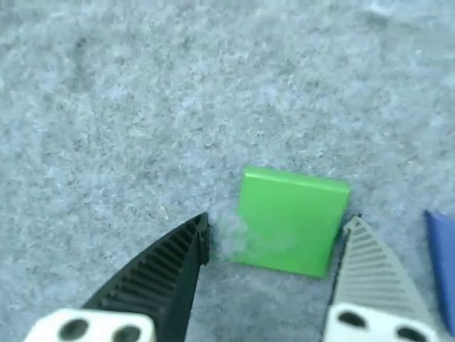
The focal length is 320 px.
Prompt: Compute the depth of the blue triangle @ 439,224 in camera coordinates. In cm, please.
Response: approx. 10.7 cm

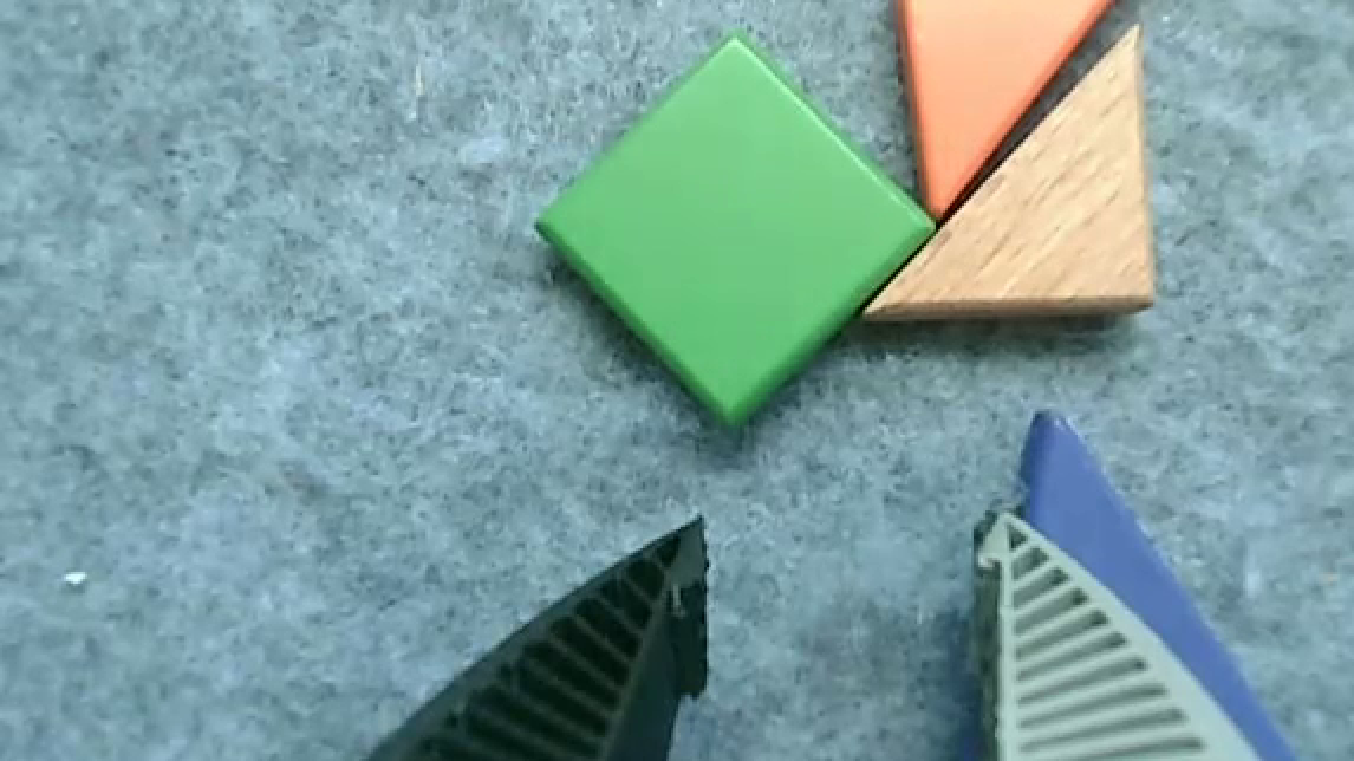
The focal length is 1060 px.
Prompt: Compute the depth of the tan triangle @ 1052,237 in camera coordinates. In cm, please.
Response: approx. 12.7 cm

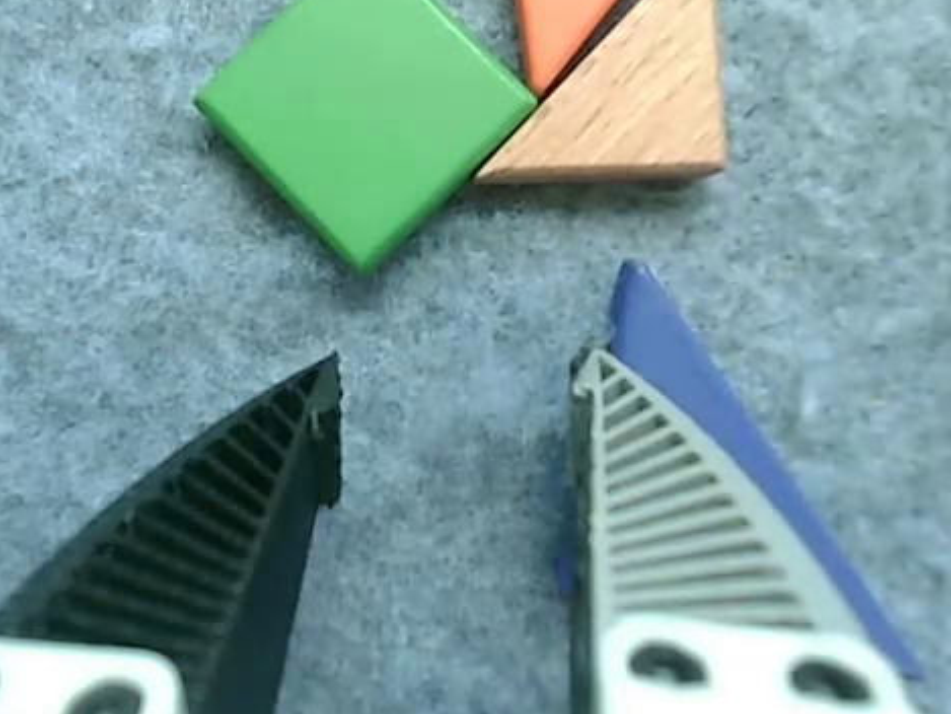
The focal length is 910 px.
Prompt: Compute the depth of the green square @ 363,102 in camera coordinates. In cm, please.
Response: approx. 12.8 cm

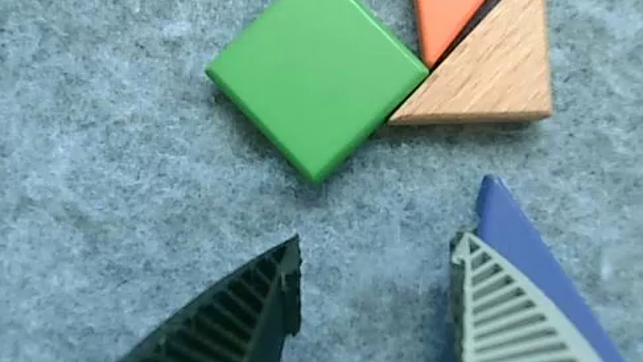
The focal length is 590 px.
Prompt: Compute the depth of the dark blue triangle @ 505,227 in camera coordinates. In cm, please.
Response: approx. 12.4 cm

